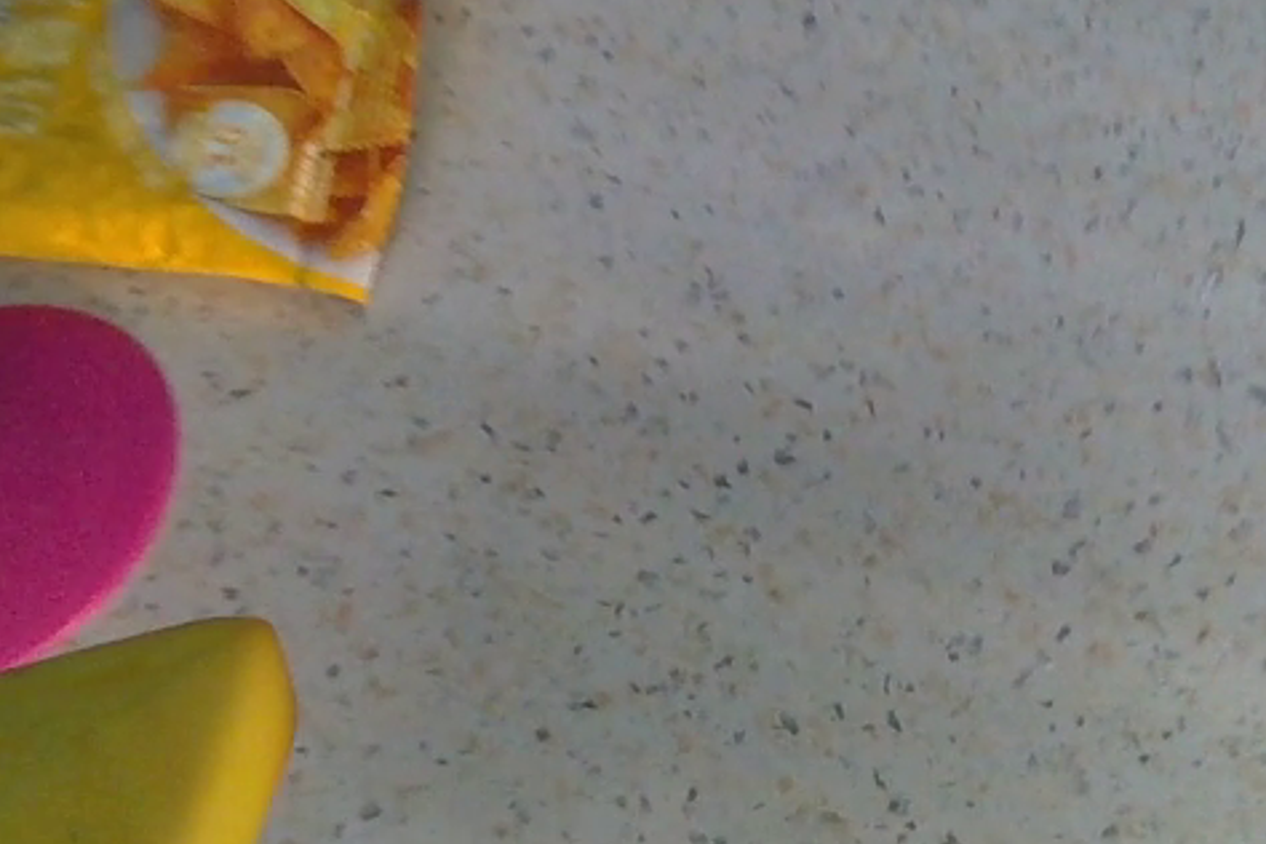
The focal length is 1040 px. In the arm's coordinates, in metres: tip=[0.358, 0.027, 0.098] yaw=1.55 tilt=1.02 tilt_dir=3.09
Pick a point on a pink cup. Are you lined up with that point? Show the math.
Pink cup: pixel (25, 479)
Where the gripper would land if it went straight down: (771, 794)
Gap right in the picture ~ -0.137 m
Gap up in the picture ~ 0.049 m
Picture right, in the arm's axes = (cos(yaw), sin(yaw)) = (cos(1.55), sin(1.55)) = (0.021, 1.000)
Picture up, in the arm's axes = (-sin(yaw), cos(yaw)) = (-1.000, 0.021)
Move = gap right * picture right + gap up * picture up = -0.137 * (0.021, 1.000) + 0.049 * (-1.000, 0.021) = (-0.052, -0.136) m
New position = tip + move = (0.358, 0.027) + (-0.052, -0.136) = (0.306, -0.109) m
Distance to move = sqrt((-0.052)**2 + (-0.136)**2) = 0.146 m
Lined up (within 0.02 m)? 0.146 >= 0.02, so no
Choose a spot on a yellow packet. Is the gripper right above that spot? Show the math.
Yellow packet: pixel (172, 12)
Where the gripper would land if it went straight down: (771, 794)
Gap right in the picture ~ -0.125 m
Gap up in the picture ~ 0.138 m
Picture right, in the arm's axes = (cos(yaw), sin(yaw)) = (cos(1.55), sin(1.55)) = (0.021, 1.000)
Picture up, in the arm's axes = (-sin(yaw), cos(yaw)) = (-1.000, 0.021)
Move = gap right * picture right + gap up * picture up = -0.125 * (0.021, 1.000) + 0.138 * (-1.000, 0.021) = (-0.141, -0.122) m
New position = tip + move = (0.358, 0.027) + (-0.141, -0.122) = (0.217, -0.095) m
Distance to move = sqrt((-0.141)**2 + (-0.122)**2) = 0.186 m
Lined up (within 0.02 m)? 0.186 >= 0.02, so no
